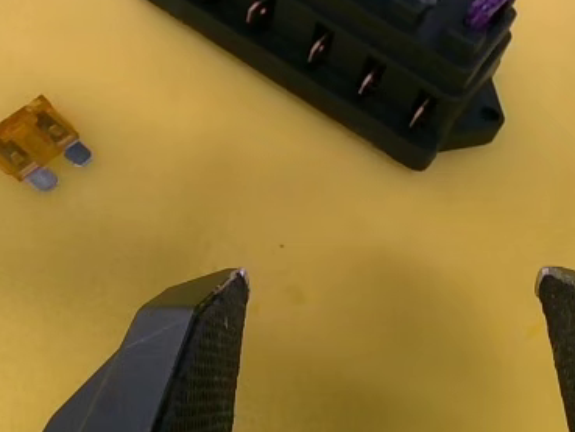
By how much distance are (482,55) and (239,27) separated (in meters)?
0.063

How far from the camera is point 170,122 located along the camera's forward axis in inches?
6.26

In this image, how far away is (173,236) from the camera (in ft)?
0.469

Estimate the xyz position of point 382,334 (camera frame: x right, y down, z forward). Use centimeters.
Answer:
(2.2, 2.7, 13.7)

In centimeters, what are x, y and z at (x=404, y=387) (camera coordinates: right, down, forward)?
(2.6, 3.7, 13.1)

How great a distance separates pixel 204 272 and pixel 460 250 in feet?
0.207

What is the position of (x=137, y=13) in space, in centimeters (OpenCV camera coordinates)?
(-4.1, -5.6, 17.5)

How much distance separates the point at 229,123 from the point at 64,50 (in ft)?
0.155

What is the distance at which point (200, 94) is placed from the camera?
16.4cm

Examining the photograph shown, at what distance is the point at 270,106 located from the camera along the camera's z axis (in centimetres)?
16.5

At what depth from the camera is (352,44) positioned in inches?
5.84

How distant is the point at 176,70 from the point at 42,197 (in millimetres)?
49

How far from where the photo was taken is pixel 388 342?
13.6 centimetres

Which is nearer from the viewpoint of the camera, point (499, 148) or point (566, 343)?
point (566, 343)

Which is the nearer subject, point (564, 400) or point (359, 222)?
point (564, 400)

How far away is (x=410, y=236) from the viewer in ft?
0.497

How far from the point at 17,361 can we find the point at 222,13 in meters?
0.098

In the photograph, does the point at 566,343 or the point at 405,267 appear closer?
the point at 566,343

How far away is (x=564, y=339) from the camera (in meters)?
0.086

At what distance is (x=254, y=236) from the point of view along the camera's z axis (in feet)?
0.478
